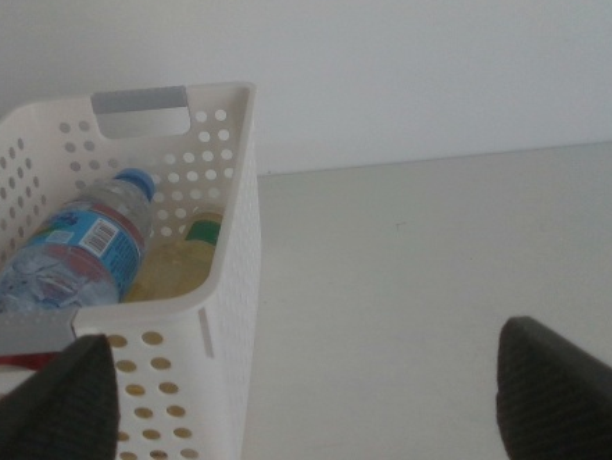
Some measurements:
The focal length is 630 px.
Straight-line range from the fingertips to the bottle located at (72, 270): 0.28 m.
